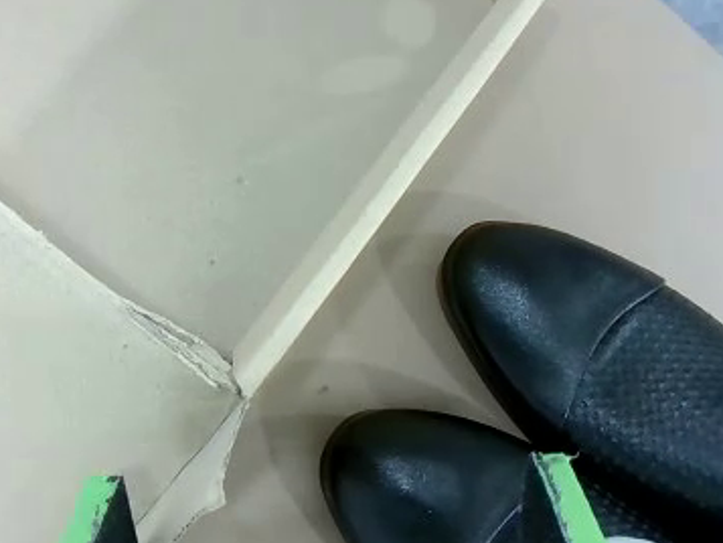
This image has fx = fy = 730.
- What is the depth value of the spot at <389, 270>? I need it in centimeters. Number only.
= 29.2
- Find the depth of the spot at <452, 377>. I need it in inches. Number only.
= 11.4
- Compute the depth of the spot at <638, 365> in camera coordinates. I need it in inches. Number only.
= 10.0
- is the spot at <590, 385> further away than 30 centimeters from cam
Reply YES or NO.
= NO
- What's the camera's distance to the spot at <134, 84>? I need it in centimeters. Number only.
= 27.9
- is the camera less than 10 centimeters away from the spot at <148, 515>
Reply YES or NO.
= NO
